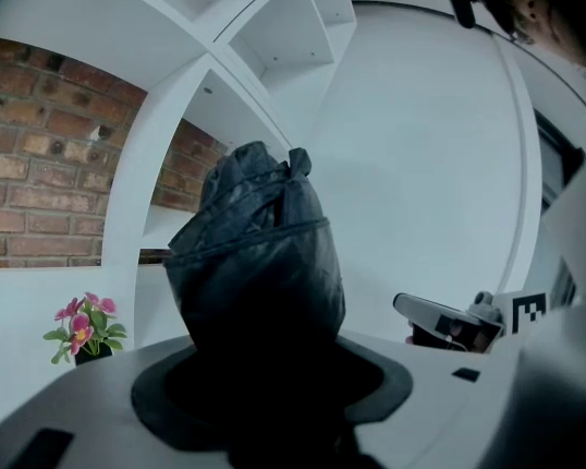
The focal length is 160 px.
Operator: Let me know the depth of the point at 184,106. Report lengths in centimetres.
Robot: 14.4 cm
Operator: So how far away from us is the point at 129,319 in this picture? Report lengths in centimetres.
Robot: 16.3 cm
Operator: closer one? the point at 163,131 / the point at 318,135
Robot: the point at 163,131
Operator: Next, the distance between the point at 166,229 and the point at 184,106. Report lengths in centimetres.
Robot: 20.0 cm
